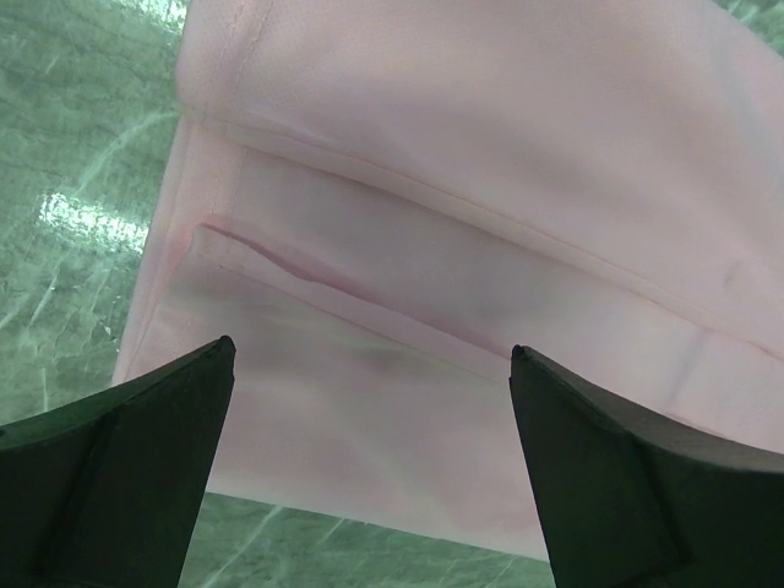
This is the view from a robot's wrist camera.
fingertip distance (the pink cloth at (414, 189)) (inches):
2.6
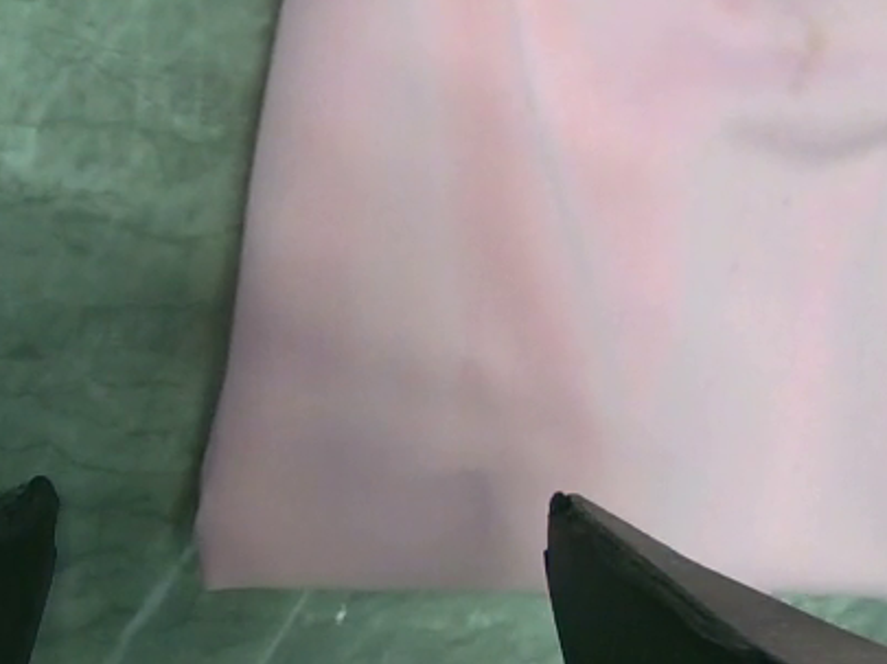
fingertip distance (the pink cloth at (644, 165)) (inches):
4.2
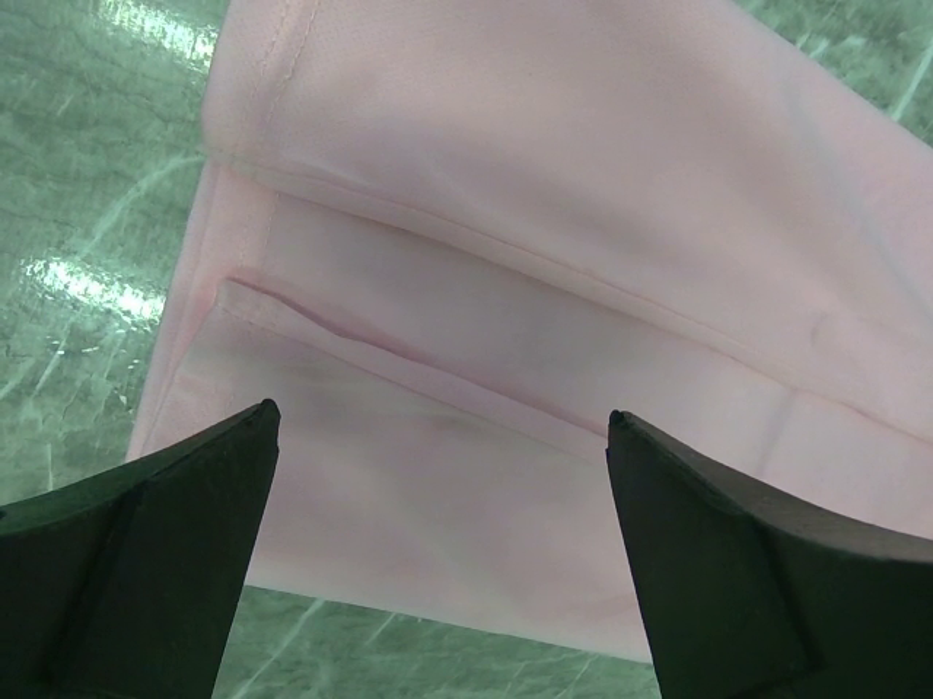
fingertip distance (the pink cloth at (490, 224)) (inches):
2.9
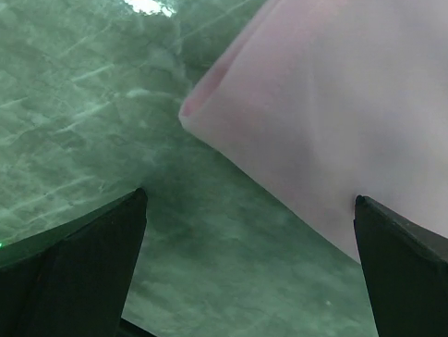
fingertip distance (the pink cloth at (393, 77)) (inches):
2.9
